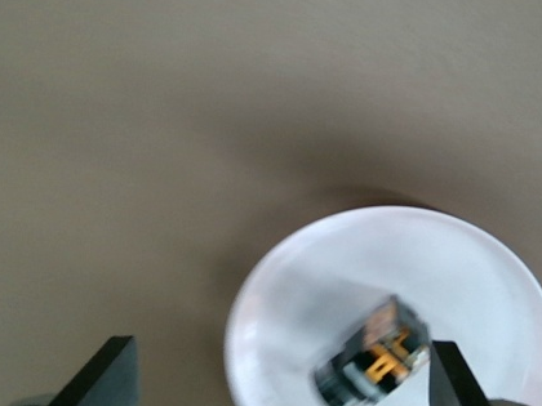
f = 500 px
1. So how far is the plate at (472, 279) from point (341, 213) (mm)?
The distance from the plate at (472, 279) to point (341, 213) is 82 millimetres.
